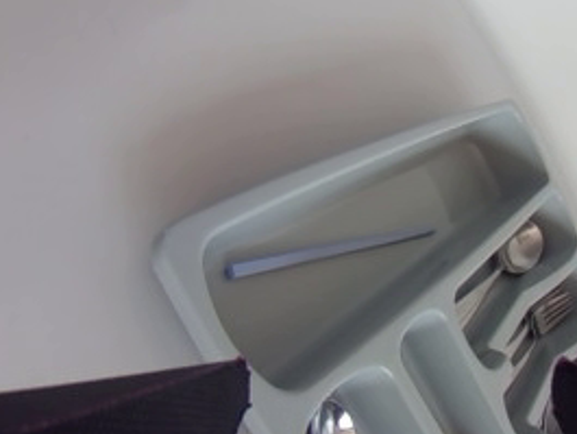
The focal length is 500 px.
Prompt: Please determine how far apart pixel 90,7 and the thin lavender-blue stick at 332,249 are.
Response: Roughly 7.6 inches.

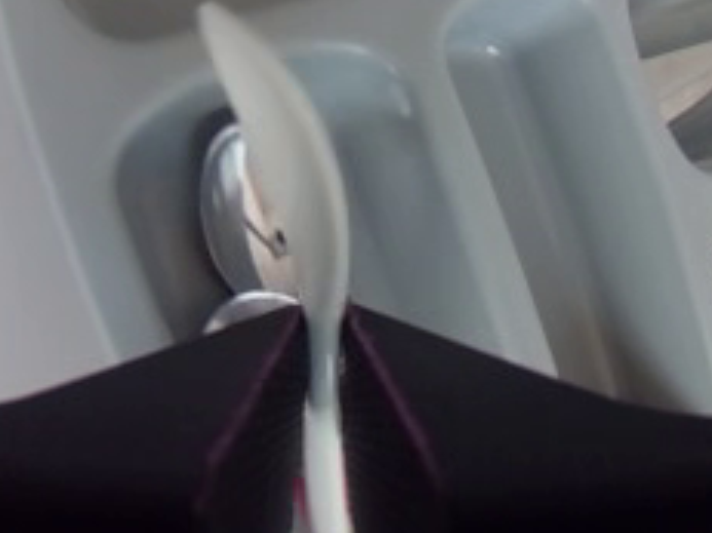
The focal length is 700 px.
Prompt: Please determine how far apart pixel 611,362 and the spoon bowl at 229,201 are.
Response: Roughly 4.2 inches.

